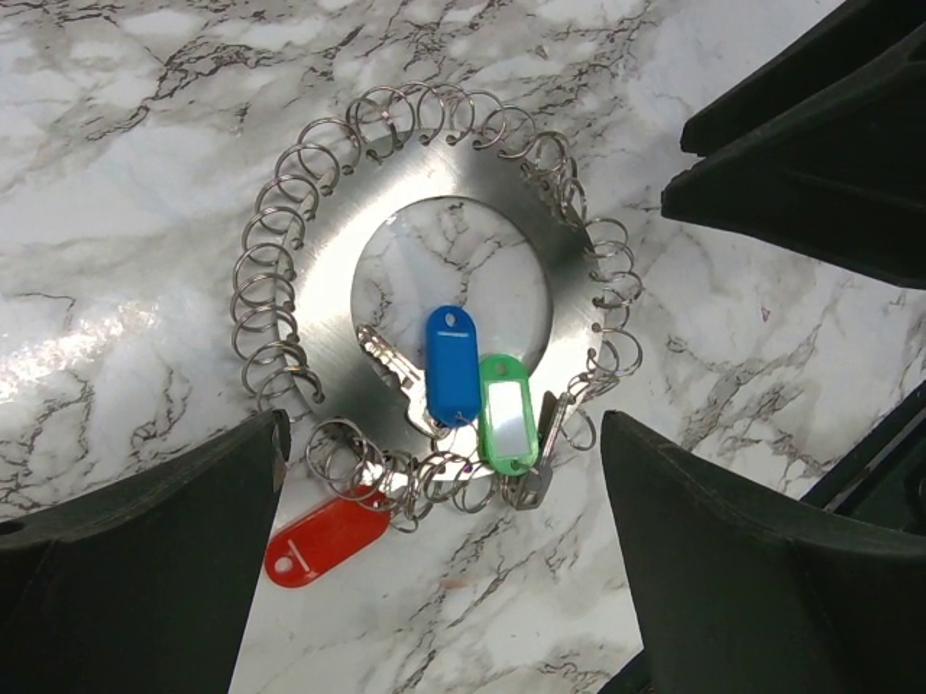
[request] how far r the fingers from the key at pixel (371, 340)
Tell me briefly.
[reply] Something like 7.7 centimeters.
